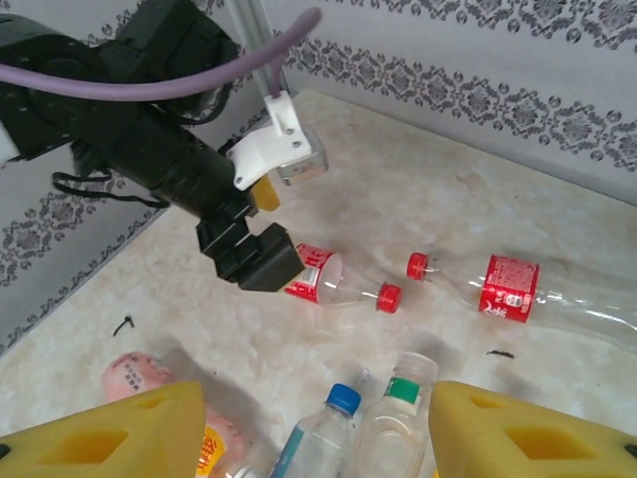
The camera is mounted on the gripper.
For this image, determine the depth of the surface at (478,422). 7.1 centimetres
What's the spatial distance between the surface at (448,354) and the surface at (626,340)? 16.3 centimetres
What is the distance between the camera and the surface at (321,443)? 37.4 centimetres
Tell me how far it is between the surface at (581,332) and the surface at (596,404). 6.8 centimetres
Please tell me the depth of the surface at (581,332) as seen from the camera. 41.1 centimetres
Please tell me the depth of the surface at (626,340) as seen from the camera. 39.1 centimetres
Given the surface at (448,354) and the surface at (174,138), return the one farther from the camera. The surface at (448,354)
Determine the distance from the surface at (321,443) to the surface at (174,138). 28.9 centimetres
